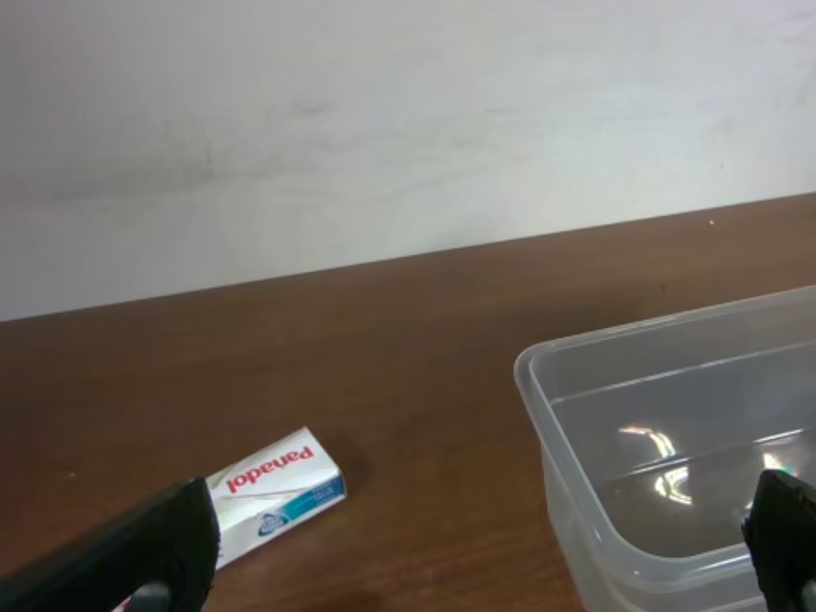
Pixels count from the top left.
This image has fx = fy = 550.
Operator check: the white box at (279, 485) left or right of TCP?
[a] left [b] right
a
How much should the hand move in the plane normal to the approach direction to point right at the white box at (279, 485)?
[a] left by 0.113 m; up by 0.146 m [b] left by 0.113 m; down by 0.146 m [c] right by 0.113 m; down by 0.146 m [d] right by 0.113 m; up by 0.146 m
b
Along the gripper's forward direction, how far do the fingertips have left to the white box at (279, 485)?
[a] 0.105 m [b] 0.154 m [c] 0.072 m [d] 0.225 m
b
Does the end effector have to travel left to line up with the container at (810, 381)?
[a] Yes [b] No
b
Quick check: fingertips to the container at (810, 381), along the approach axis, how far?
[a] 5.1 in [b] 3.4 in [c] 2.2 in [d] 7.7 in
d
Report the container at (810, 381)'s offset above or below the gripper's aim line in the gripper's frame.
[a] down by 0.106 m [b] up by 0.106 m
a
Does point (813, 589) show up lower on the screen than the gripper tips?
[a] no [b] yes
b
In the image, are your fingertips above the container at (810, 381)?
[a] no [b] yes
a
